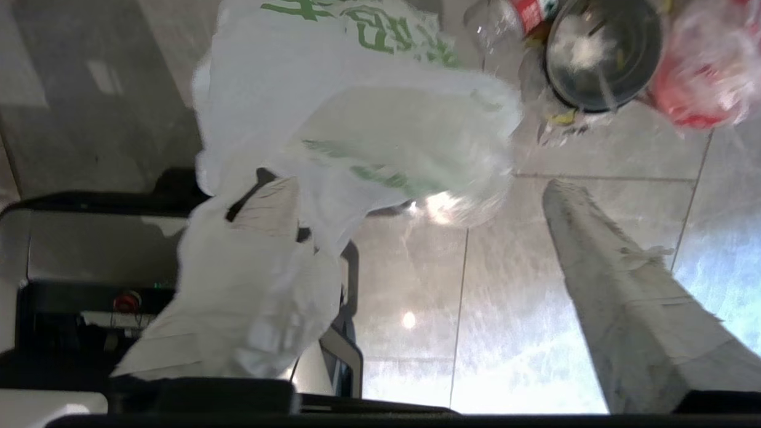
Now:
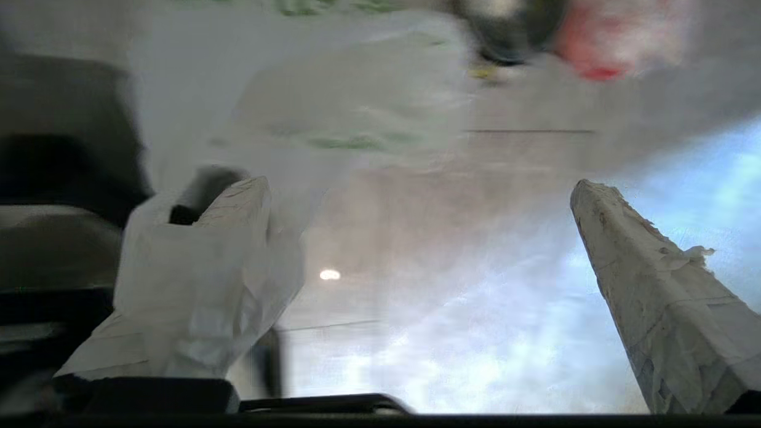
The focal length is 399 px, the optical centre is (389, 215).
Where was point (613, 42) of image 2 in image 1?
[711, 88]
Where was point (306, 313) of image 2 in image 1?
[384, 344]
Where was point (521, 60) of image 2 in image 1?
[607, 108]
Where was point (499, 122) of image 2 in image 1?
[585, 168]
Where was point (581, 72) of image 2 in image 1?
[675, 119]
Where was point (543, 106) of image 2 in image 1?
[634, 153]
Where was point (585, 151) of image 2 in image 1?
[684, 200]
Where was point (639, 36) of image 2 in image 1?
[742, 81]
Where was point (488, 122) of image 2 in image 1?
[573, 167]
